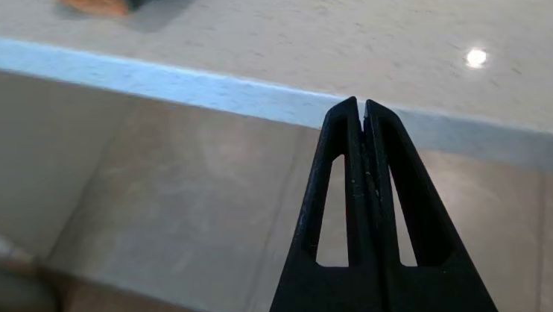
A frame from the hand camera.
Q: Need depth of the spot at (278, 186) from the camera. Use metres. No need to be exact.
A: 1.34 metres
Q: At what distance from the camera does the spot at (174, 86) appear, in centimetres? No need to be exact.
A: 34 centimetres
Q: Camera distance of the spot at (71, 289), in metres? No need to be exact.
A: 1.21 metres
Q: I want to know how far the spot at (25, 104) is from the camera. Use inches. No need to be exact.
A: 47 inches
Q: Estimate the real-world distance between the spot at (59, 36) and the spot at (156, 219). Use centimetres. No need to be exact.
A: 105 centimetres
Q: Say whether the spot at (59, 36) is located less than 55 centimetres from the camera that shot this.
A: yes
